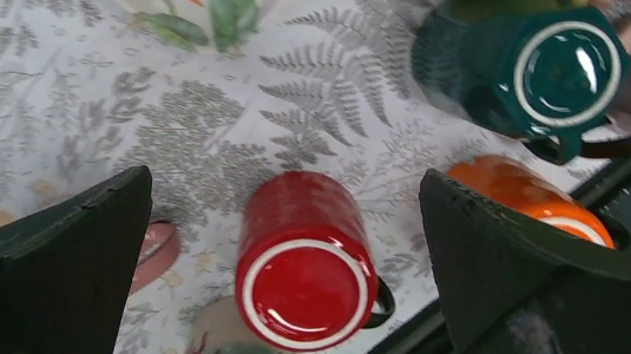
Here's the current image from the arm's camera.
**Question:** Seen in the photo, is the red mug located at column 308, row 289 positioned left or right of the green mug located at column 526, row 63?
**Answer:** left

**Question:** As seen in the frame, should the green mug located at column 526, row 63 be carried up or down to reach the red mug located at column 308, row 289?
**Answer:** down

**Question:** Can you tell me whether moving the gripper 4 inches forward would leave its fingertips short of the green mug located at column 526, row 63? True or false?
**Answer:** false

